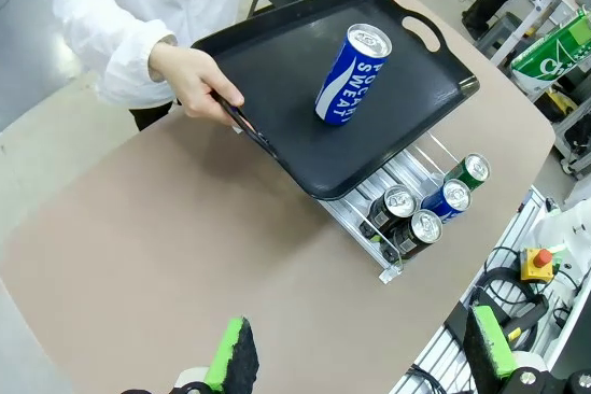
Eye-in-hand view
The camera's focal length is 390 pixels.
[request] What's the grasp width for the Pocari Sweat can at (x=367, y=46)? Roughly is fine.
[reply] roughly 5 cm
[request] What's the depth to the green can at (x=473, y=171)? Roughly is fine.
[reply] roughly 59 cm
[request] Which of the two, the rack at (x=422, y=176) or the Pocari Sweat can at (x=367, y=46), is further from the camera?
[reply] the rack
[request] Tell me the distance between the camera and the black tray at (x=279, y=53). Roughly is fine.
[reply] roughly 56 cm
